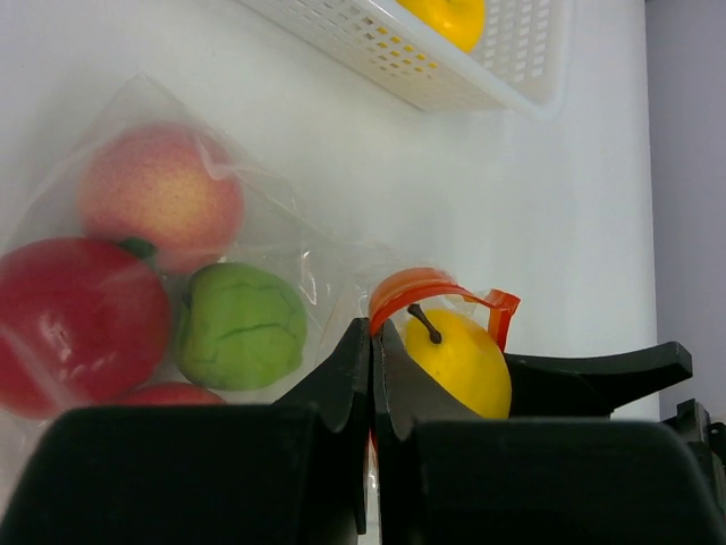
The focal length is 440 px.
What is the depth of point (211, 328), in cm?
21.1
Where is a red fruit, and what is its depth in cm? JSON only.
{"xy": [84, 307], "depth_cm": 18.8}
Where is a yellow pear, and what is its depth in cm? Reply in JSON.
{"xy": [465, 362], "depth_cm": 17.7}
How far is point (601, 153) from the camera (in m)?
0.564
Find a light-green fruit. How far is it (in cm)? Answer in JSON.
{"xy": [243, 324], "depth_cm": 21.5}
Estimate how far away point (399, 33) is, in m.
0.238
